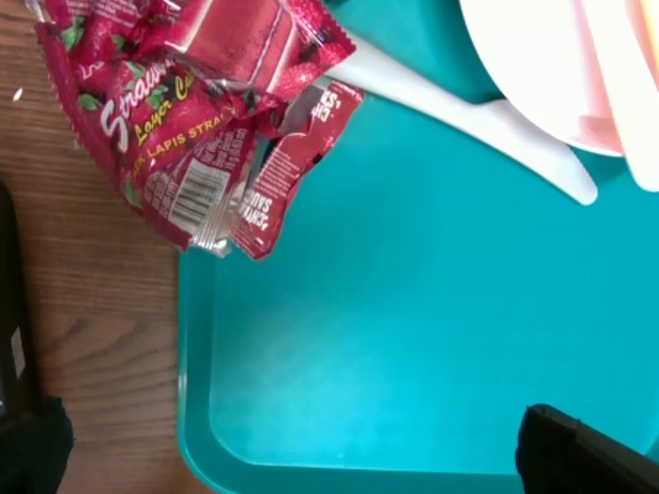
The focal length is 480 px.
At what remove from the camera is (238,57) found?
17.4 centimetres

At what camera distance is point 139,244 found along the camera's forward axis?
228mm

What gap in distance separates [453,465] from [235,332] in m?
0.156

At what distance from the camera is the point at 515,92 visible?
0.204 m

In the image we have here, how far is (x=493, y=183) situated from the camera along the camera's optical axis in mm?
239

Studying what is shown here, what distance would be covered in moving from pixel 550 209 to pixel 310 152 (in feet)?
0.413

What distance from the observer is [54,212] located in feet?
0.715

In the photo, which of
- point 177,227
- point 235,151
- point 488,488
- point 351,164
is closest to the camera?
point 177,227

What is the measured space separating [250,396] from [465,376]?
0.395 feet

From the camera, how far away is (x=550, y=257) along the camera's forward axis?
25.5cm

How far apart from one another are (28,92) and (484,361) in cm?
26.5

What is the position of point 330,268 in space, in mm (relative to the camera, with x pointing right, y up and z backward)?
(0, -11, -242)

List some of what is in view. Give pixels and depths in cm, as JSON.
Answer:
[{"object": "teal tray", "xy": [440, 312], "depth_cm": 25.7}]

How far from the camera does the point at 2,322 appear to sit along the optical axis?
0.196 metres

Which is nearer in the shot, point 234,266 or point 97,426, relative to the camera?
point 234,266

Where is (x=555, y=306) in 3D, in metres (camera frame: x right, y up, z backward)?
(0.122, -0.032, -0.264)

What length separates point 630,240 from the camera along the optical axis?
258 mm

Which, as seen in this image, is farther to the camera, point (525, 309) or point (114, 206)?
point (525, 309)
